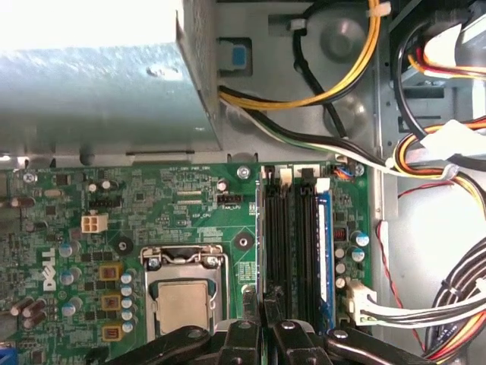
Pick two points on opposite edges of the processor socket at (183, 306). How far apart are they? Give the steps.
Physical size ≈ 3.2 cm
Edges: (156, 309), (209, 305)
Size in the image = √((209 − 156)² + (309 − 305)²) = 53 px
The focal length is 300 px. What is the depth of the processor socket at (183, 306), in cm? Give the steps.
Distance = focal length × physical size / size in the image = 300 × 3.2 / 53 = 18.1 cm
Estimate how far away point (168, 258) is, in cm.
18.4
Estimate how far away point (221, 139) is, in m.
0.18
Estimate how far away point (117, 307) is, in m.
0.18
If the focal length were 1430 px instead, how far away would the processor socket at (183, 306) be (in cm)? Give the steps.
Distance = focal length × physical size / size in the image = 1430 × 3.2 / 53 = 86.3 cm
